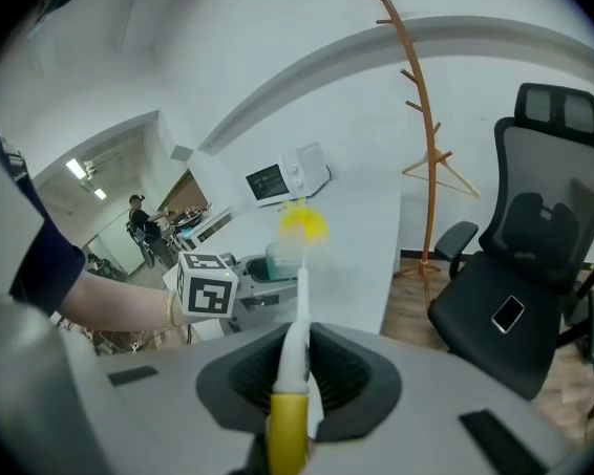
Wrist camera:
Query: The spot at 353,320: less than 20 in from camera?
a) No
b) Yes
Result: b
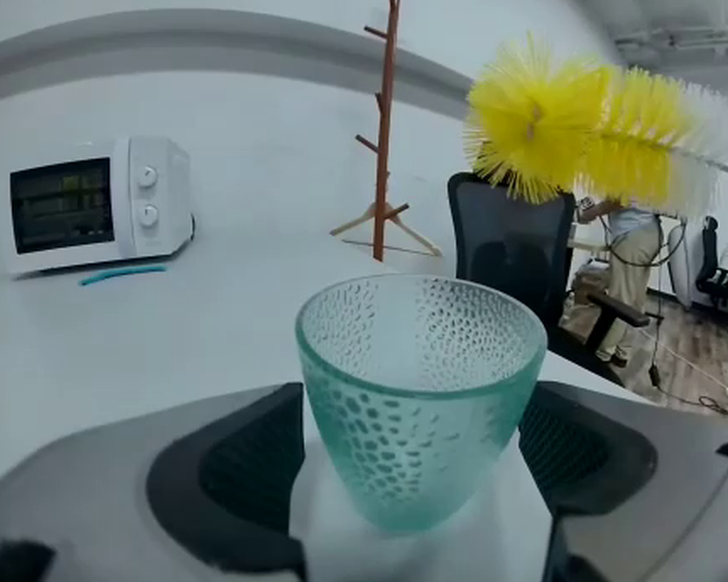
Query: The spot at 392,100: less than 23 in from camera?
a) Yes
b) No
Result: b
